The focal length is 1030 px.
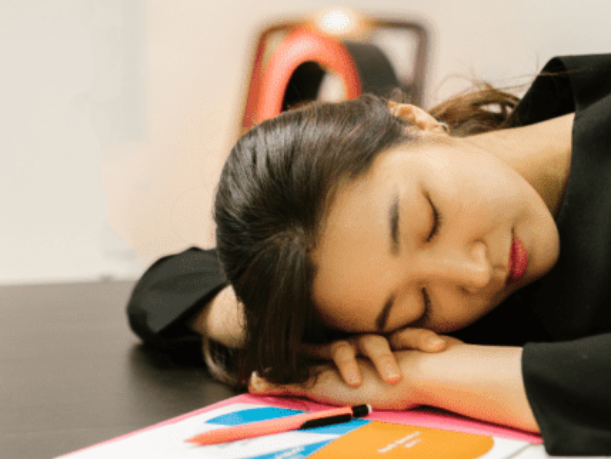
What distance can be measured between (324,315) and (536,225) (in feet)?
0.65

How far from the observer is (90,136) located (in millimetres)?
2945

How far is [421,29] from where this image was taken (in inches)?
107

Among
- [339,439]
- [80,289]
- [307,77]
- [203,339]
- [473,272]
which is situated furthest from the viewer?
[307,77]

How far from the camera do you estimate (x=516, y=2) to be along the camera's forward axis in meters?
2.80

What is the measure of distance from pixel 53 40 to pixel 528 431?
7.94 feet

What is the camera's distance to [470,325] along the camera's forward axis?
3.19 ft

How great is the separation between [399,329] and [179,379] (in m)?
0.20

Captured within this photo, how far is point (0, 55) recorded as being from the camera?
9.23ft

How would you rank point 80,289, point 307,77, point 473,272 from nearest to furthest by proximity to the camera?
point 473,272 < point 80,289 < point 307,77

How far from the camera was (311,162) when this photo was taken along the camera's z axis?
846mm

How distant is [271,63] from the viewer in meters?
2.64

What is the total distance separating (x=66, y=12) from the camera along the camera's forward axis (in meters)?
2.87

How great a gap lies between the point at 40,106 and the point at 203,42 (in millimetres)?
509

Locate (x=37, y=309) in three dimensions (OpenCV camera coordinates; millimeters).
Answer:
(-330, 99, 1248)

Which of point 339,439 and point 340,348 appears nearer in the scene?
point 339,439

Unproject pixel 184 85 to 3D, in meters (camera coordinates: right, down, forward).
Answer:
(-0.35, -0.42, 3.00)

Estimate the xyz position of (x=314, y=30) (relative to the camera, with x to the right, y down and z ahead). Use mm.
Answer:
(20, -481, 2521)

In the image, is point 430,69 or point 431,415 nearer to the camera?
point 431,415

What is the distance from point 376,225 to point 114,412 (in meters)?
0.25

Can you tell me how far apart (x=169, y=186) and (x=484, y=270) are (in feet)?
7.49

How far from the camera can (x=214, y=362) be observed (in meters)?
0.95
